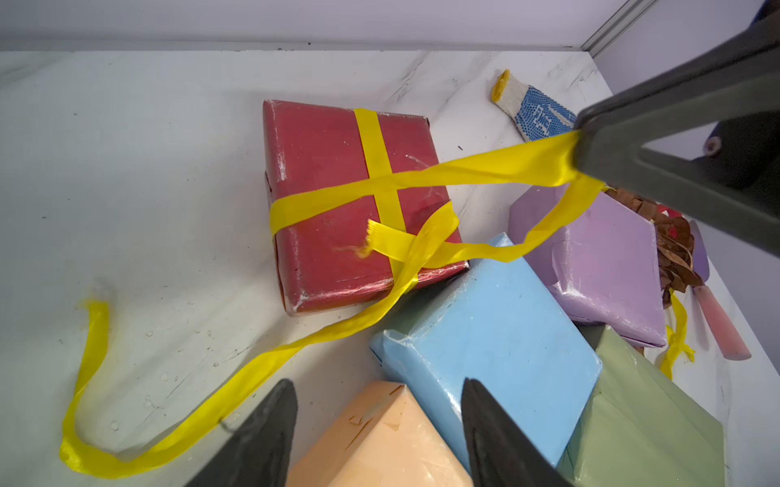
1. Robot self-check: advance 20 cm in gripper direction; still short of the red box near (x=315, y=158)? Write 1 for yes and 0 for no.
0
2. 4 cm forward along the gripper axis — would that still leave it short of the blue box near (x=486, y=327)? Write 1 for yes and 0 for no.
1
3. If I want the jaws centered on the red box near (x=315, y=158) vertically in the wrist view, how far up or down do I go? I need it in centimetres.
up: 5.0 cm
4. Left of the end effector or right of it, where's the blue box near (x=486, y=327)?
right
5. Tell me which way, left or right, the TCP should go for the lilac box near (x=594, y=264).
right
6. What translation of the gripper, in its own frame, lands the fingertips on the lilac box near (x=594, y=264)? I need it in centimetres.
right: 19.7 cm; down: 4.7 cm; forward: 15.6 cm
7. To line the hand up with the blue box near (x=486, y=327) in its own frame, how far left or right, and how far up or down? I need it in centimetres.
right: 7.3 cm; down: 5.3 cm
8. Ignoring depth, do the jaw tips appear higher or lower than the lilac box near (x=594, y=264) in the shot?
lower
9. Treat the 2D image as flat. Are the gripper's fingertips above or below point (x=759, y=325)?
below
